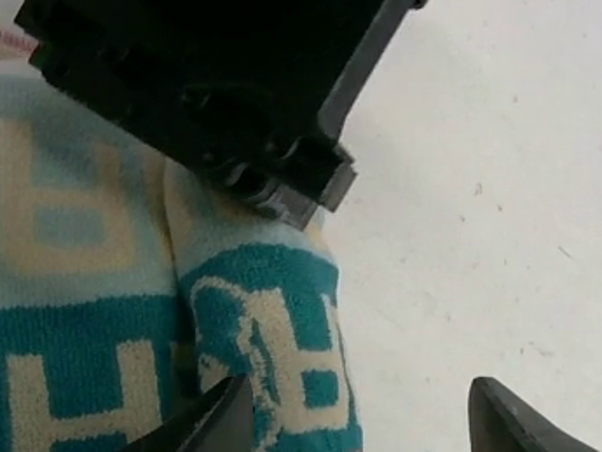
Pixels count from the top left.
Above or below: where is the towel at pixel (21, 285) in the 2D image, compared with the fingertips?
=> above
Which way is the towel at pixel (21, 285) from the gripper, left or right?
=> left
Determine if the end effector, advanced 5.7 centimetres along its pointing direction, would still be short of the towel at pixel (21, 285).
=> no
